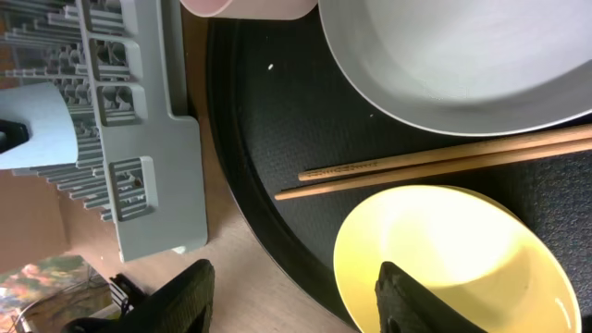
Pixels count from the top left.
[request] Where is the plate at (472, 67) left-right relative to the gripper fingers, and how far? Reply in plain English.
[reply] Just about 3.9 inches to the right.
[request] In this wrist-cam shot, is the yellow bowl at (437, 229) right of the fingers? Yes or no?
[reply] yes
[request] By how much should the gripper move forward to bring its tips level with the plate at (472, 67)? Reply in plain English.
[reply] 4.1 inches ahead.
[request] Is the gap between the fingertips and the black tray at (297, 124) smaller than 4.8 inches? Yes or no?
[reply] no
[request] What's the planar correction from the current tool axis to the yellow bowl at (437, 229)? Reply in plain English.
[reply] It's 3.7 inches to the right and 1.9 inches down in the gripper's frame.
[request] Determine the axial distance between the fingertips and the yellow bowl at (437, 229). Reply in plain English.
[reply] 3.5 inches from the fingertips.
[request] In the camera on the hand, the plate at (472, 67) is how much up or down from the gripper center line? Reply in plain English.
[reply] You need 2.0 inches up.
